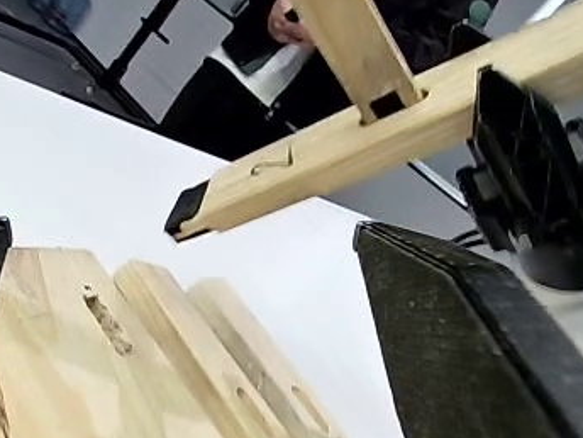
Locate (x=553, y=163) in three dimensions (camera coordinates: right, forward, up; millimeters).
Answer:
(113, 252, 25)

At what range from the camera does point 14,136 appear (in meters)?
0.363

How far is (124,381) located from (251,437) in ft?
0.252

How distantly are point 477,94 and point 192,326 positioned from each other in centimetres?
19.3

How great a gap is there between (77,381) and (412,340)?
16.3cm

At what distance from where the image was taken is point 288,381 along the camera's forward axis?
0.351 meters

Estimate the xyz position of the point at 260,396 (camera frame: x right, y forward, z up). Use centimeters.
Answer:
(-1.9, 30.2, -10.1)

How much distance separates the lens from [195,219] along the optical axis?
0.285 metres

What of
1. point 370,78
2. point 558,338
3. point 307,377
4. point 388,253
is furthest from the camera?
point 307,377

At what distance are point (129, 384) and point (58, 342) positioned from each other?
37mm

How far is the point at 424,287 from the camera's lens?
7.9 cm

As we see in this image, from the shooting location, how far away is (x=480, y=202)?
0.896ft

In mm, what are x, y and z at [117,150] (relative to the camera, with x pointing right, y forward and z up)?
(-176, 498, 69)

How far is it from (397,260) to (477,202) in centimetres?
20.0

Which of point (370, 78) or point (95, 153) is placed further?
point (95, 153)

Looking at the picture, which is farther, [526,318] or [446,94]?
[446,94]

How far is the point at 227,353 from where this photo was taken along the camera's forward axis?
30.9 centimetres

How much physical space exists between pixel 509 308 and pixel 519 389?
12 millimetres

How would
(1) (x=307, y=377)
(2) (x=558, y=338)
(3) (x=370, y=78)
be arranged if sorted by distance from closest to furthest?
(2) (x=558, y=338) → (3) (x=370, y=78) → (1) (x=307, y=377)

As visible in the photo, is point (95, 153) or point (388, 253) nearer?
point (388, 253)

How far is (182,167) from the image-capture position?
631 mm

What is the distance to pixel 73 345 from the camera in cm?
21.1

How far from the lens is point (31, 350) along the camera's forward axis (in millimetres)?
190
